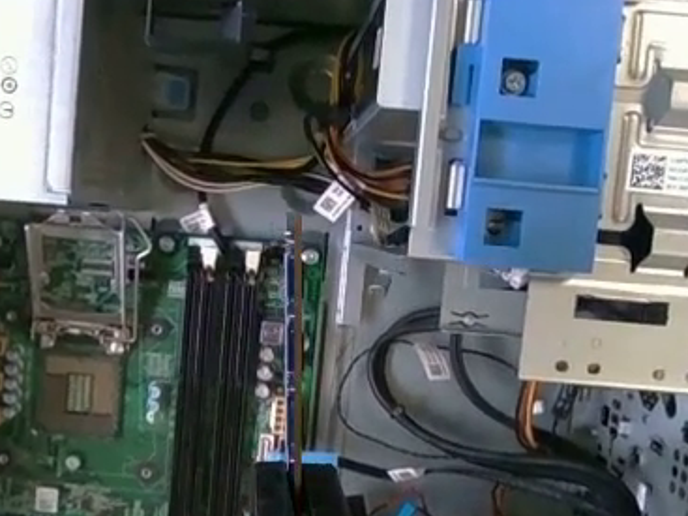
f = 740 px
> The point at x=209, y=109: less than 57 cm from camera?
Yes.
> Estimate the real-world distance between the point at x=462, y=17 and the point at x=147, y=381. Roughly is fine.
23 cm.
> So how far away from us is the point at x=147, y=381 in this picture? Roughly is fine.
36 cm.
